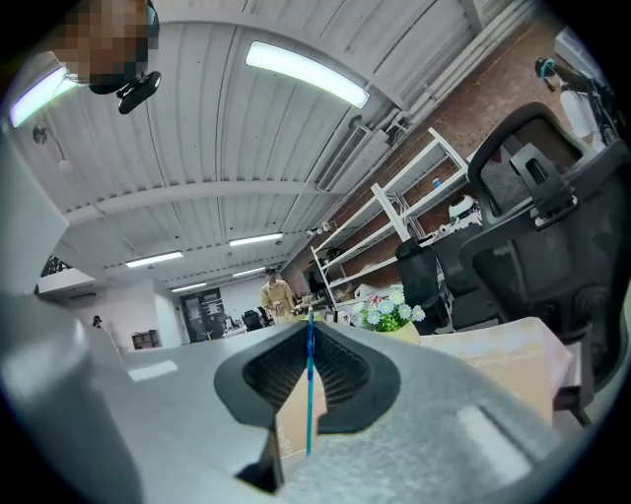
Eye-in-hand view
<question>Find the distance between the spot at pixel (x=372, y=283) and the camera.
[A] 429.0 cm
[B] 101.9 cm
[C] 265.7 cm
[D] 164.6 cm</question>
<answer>C</answer>
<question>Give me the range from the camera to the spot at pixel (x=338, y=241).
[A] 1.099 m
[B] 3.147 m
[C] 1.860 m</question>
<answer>B</answer>
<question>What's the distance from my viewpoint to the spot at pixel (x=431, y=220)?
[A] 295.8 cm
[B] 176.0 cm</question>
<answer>B</answer>
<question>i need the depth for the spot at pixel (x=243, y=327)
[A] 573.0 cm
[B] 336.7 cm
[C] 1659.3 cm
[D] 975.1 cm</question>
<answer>B</answer>
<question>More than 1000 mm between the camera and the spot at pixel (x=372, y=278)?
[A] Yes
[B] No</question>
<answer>A</answer>
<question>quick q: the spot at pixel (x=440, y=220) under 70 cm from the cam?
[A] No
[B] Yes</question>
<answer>A</answer>
